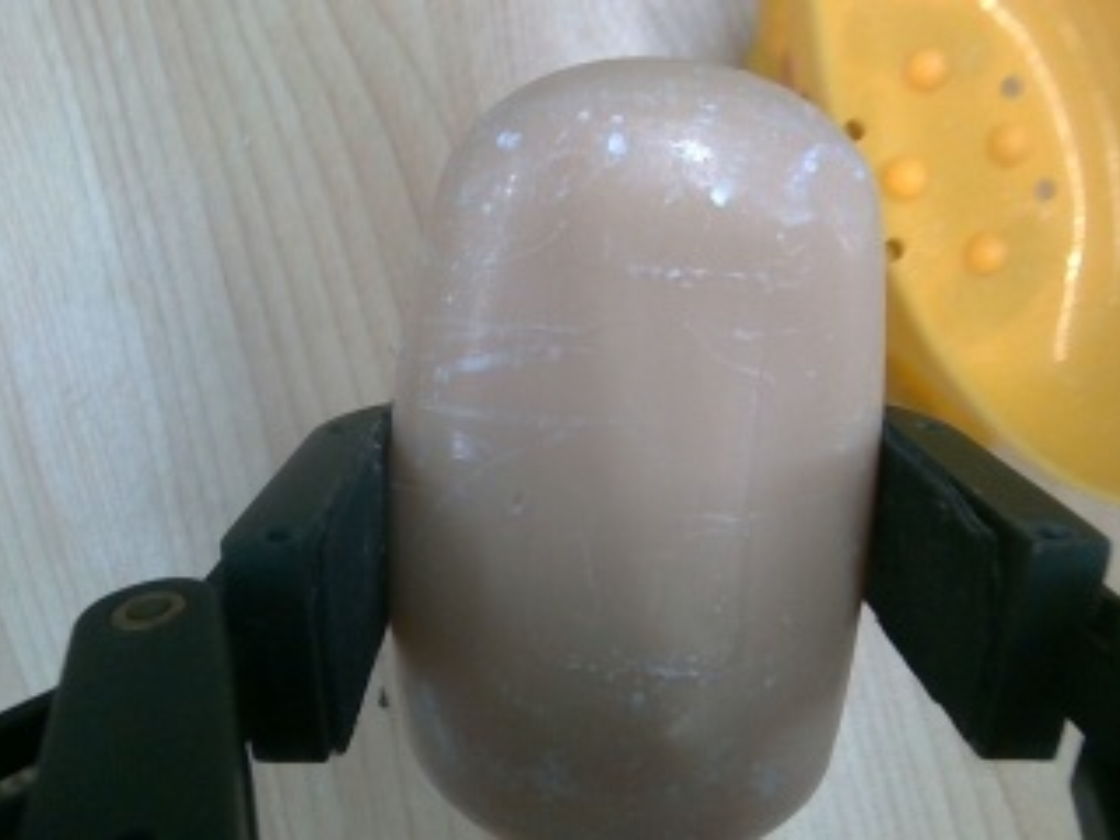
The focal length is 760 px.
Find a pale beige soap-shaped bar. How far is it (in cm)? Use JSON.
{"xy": [635, 428], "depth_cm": 7.5}
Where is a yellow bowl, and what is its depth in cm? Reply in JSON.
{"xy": [1079, 131], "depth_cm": 16.0}
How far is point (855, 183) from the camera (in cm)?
8.0
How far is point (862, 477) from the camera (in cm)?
8.4
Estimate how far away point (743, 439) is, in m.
0.077
